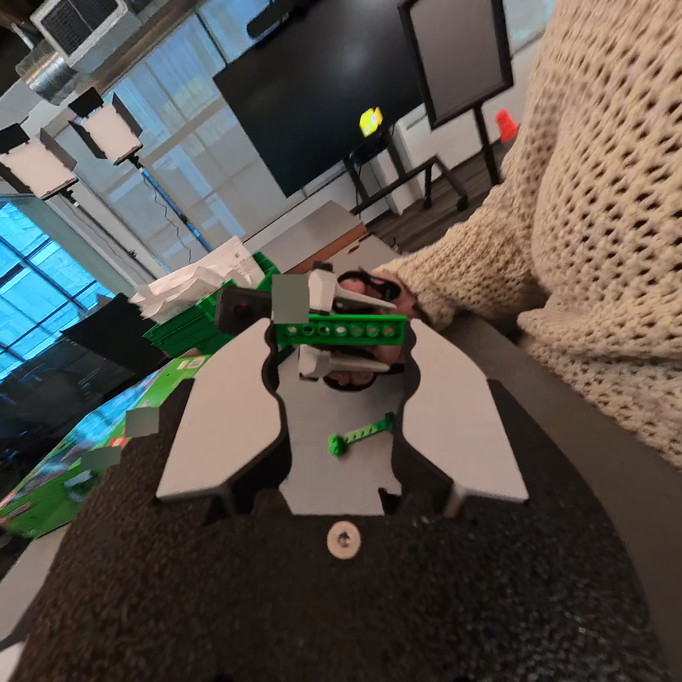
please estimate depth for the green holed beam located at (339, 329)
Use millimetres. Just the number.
146
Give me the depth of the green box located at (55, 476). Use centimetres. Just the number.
39.9
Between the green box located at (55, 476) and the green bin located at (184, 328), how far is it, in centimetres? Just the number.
32.9
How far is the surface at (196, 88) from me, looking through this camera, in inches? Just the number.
127.0
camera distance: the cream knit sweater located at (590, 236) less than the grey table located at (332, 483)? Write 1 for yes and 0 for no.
1
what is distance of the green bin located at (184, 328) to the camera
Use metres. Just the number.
0.642
